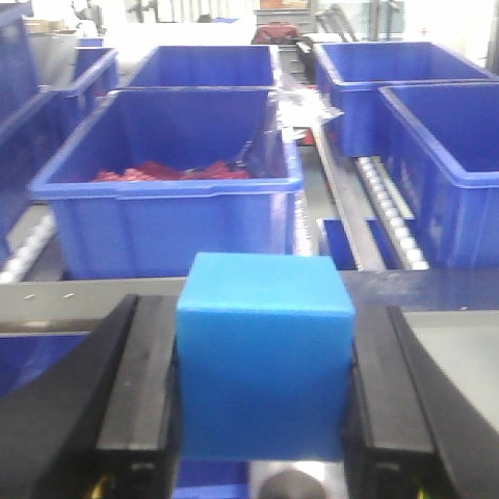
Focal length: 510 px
Between the large blue plastic bin and the small matte blue cube, the nearer to the camera turns out to be the small matte blue cube.
The small matte blue cube is roughly 3.3 centimeters across.
